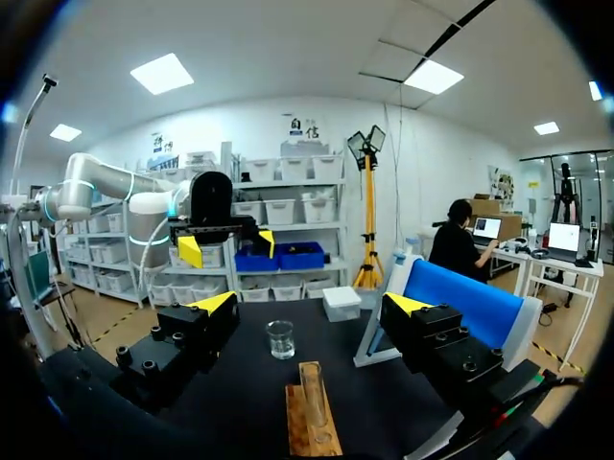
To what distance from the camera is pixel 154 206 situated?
322 mm

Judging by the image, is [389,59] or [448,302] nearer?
[448,302]

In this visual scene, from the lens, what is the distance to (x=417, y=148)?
8.369 ft

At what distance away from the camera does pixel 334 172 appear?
75.80 inches

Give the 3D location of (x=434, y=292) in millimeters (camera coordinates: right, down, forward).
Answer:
(169, 95, 229)

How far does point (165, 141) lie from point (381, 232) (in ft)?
10.61

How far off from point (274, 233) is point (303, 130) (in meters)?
1.32

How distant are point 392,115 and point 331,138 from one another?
3.476 feet

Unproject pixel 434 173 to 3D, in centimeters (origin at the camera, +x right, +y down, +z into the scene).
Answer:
(186.3, -75.4, 260.2)

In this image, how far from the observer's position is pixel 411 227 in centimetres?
257.8

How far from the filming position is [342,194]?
223.4 centimetres

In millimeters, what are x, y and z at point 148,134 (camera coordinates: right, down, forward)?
(-2441, -1334, 2073)

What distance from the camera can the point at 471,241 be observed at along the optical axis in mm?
1197

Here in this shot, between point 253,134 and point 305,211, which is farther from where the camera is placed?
point 253,134

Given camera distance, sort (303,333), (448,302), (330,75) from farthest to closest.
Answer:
1. (330,75)
2. (303,333)
3. (448,302)

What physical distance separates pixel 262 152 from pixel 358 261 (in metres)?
1.79

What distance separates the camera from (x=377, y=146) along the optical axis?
68.91 inches

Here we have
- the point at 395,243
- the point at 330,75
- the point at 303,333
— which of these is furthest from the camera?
the point at 395,243

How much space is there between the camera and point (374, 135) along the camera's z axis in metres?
1.62

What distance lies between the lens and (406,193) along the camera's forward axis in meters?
2.55

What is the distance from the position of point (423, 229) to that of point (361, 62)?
2321 millimetres

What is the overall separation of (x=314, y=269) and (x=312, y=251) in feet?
0.86

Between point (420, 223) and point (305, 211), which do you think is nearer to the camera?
point (305, 211)
